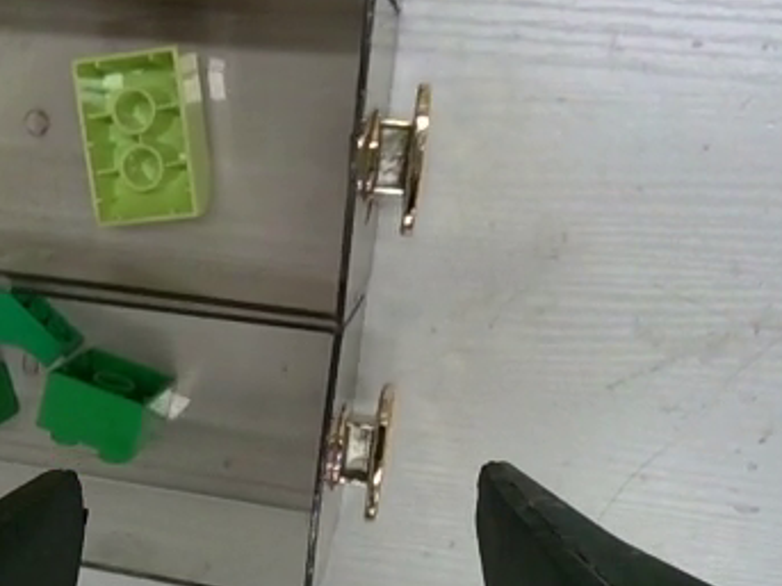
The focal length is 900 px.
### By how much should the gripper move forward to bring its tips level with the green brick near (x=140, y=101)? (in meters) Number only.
0.142

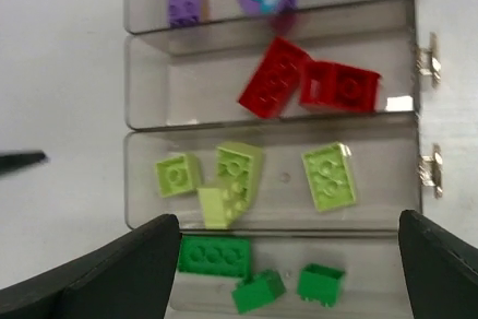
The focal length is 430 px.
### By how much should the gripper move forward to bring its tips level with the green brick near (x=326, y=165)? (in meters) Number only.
0.137

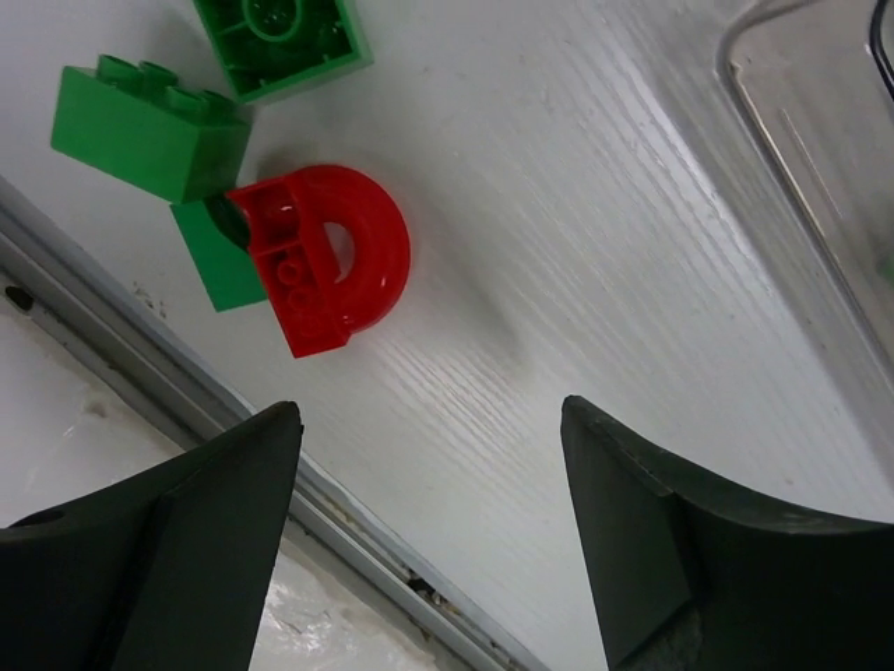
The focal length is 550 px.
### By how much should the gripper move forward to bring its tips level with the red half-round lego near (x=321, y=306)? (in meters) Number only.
0.023

